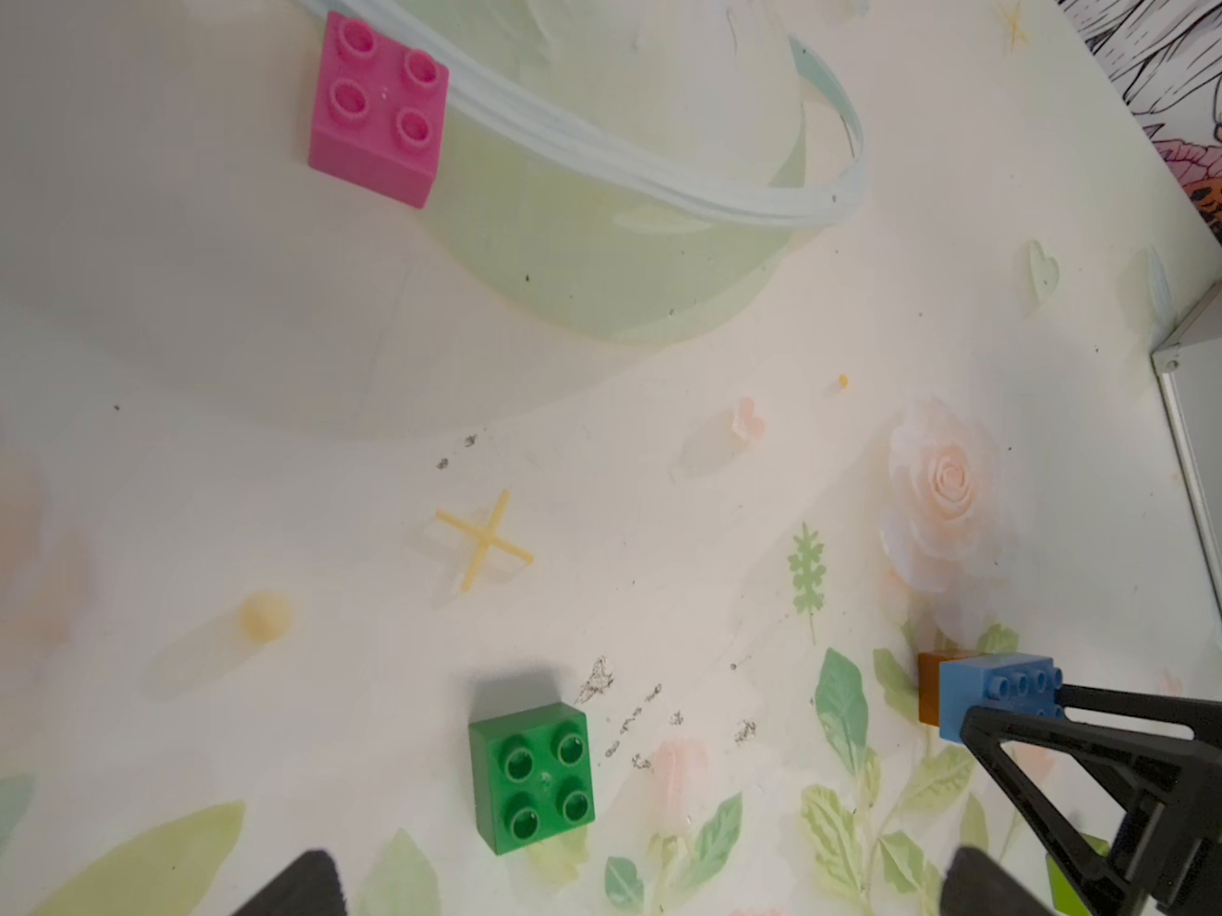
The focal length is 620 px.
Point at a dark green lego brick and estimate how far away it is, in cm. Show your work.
Position in the image: (528, 748)
Endpoints: (475, 786), (589, 769)
Apparent size = sqrt((589 - 475)**2 + (786 - 769)**2) = 115 px
Real size ~ 3.3 cm
Depth = focal length * real size / apparent size = 620 * 3.3 / 115 = 17.8 cm
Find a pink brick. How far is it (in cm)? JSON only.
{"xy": [381, 82], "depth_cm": 16.7}
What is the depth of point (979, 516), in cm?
33.5
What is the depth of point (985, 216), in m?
0.350
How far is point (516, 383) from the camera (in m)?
0.204
